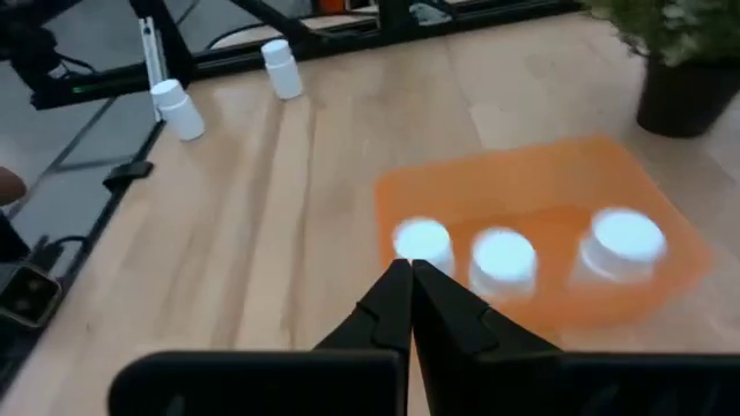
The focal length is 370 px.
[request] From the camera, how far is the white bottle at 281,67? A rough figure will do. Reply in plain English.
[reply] The white bottle at 281,67 lies at roughly 50 cm from the camera.
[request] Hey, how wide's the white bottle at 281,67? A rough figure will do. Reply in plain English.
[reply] Side to side, the width of the white bottle at 281,67 is about 4 cm.
